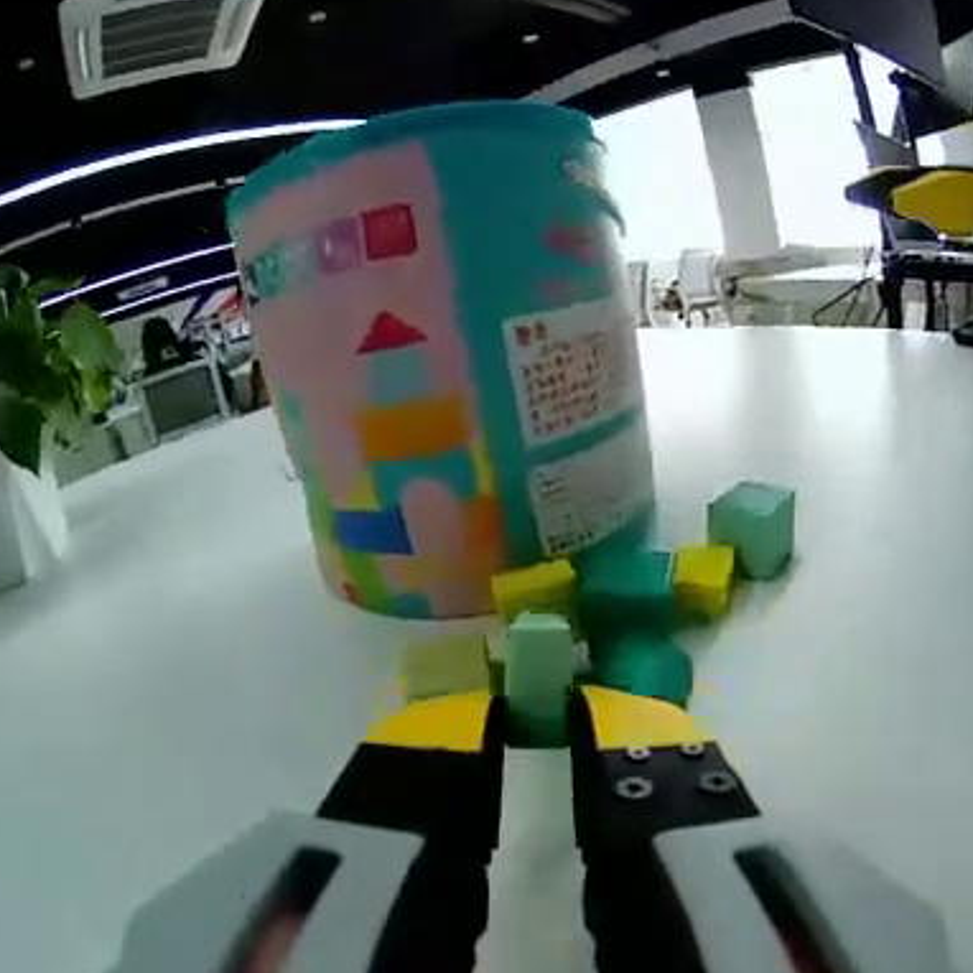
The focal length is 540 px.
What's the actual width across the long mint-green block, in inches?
0.6 in
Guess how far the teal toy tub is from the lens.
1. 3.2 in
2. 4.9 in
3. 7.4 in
3.
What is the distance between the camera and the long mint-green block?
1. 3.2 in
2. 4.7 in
2.
